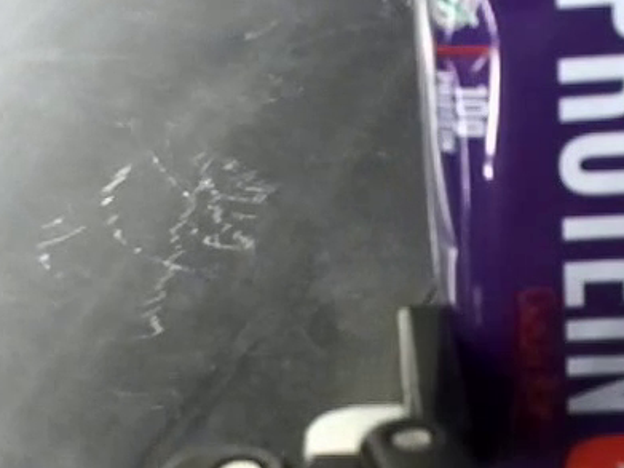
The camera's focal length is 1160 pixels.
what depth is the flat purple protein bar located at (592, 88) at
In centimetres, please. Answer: Approx. 13.4 cm
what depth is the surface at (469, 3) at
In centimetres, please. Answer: Approx. 13.4 cm
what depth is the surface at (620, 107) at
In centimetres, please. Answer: Approx. 13.4 cm
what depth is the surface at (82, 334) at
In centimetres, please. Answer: Approx. 31.7 cm
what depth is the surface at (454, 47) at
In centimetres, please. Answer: Approx. 13.8 cm
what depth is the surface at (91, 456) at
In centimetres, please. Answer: Approx. 33.0 cm
